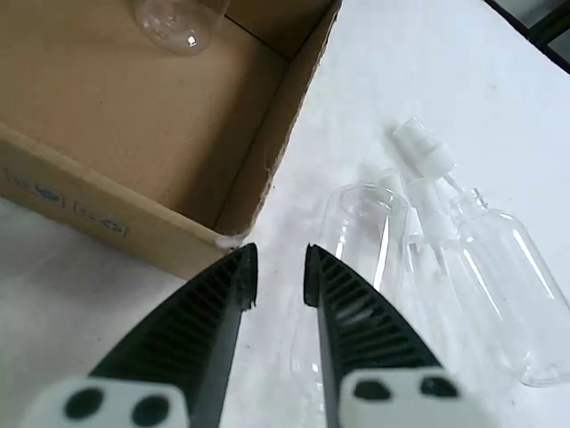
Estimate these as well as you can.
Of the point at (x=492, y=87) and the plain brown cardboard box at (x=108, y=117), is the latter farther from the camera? nope
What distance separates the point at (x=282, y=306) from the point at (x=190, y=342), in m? The distance is about 0.109 m.
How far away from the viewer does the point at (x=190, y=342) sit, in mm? It's about 91 mm away.
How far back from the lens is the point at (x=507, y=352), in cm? The depth is 25.4 cm.
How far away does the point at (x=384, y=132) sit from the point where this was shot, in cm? Roughly 28.5 cm.
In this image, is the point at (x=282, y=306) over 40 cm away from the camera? nope
